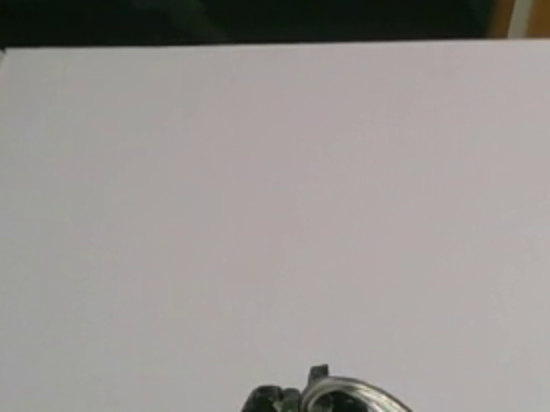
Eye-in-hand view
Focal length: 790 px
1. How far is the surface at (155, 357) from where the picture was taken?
It's 21.2 inches away.
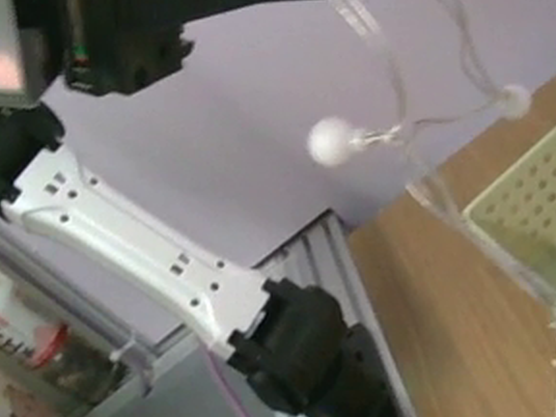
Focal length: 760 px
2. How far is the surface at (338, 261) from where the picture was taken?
It's 32.1 inches away.
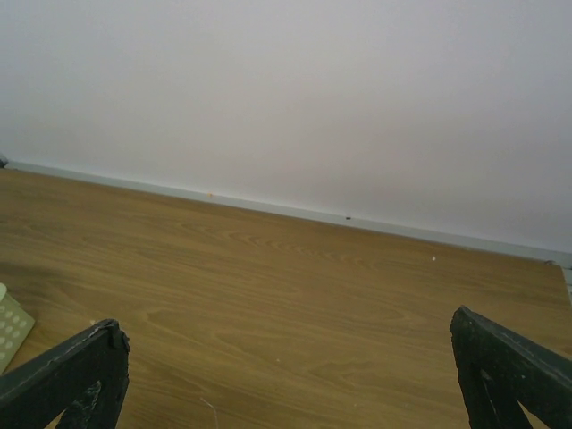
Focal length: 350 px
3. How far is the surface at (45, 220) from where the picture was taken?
It's 25.7 inches away.
